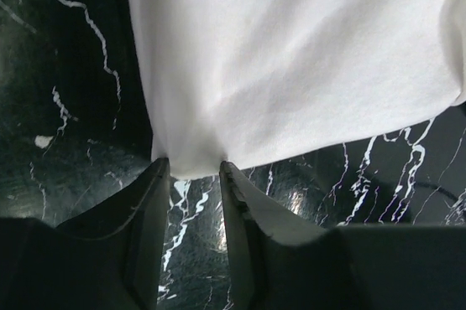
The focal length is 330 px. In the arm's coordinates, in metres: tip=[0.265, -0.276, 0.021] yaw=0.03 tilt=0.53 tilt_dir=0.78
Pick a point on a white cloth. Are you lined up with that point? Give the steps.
White cloth: pixel (291, 39)
Where the gripper would land: (192, 168)
Offset right in the picture: about 0.041 m
Offset up in the picture: about 0.057 m
Picture right, in the arm's axes = (cos(yaw), sin(yaw)) = (cos(0.03), sin(0.03)) = (1.000, 0.030)
Picture up, in the arm's axes = (-sin(yaw), cos(yaw)) = (-0.030, 1.000)
Move = offset right * picture right + offset up * picture up = 0.041 * (1.000, 0.030) + 0.057 * (-0.030, 1.000) = (0.039, 0.058) m
Goal = tip + move = (0.265, -0.276) + (0.039, 0.058) = (0.304, -0.218) m
Length of the move = sqrt(0.039^2 + 0.058^2) = 0.070 m
Lined up (within 0.02 m)? 0.070 >= 0.02, so no
